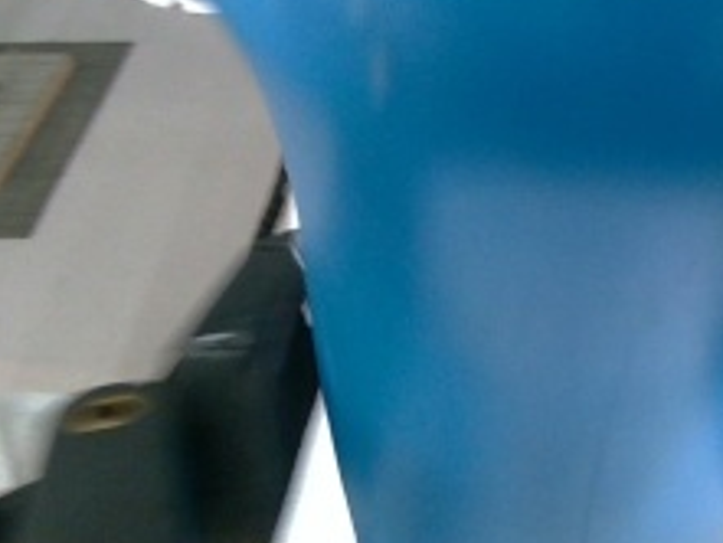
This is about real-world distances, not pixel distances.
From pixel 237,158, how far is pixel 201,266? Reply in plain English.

Just about 0.9 feet.

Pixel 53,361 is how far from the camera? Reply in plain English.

Close to 3.8 feet.

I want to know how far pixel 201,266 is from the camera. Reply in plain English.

Its depth is about 4.1 feet.

